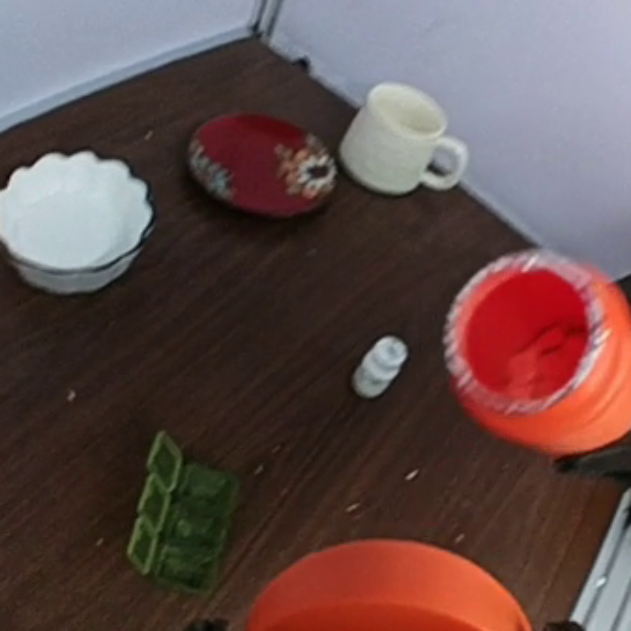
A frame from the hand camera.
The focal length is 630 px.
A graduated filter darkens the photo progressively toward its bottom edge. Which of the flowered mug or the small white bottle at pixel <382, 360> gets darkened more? the small white bottle
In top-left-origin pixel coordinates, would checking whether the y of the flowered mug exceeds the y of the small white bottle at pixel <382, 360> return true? no
